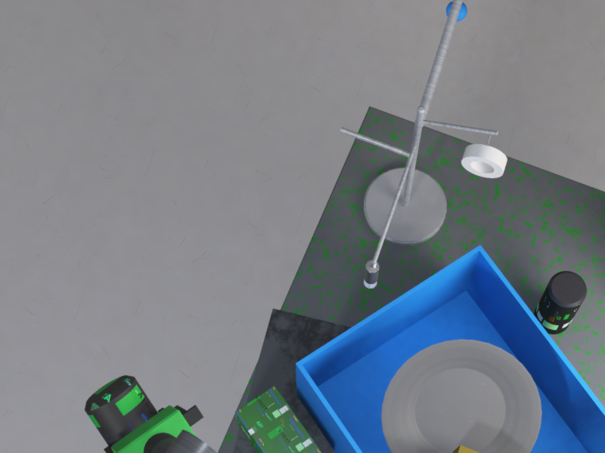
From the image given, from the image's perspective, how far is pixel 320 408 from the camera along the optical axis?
1.809m

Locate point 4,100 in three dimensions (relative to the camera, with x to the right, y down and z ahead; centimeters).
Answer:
(-63.8, -27.2, 292.0)

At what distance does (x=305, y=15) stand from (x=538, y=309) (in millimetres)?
1242

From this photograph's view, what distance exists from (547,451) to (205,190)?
114.7 centimetres

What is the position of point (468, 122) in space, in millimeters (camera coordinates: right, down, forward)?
(353, -221, 2893)

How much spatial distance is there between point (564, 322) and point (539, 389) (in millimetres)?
106

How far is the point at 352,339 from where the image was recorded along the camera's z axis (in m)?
1.832

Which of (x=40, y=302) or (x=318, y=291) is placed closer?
(x=318, y=291)

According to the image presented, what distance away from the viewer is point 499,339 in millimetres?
1970

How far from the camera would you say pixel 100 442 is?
2.647 metres

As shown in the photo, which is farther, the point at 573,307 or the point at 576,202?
the point at 576,202

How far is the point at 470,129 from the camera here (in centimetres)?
174.1

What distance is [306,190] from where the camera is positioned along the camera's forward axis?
2838 mm

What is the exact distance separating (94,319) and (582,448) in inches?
45.90

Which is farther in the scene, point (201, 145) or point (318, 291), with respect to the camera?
point (201, 145)

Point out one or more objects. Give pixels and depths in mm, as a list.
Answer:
- plate (461,402): 1779 mm

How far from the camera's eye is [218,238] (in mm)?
2800

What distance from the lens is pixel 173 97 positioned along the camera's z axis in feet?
9.580
